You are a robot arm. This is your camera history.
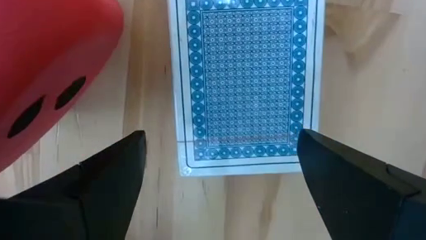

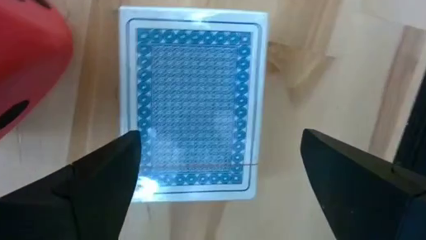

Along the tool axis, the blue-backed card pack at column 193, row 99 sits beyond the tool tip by 0.018 m.
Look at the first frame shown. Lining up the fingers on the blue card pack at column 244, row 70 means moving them 0.010 m to the right and 0.025 m up.
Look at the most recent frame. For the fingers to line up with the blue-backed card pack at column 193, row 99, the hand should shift 0.013 m to the left.
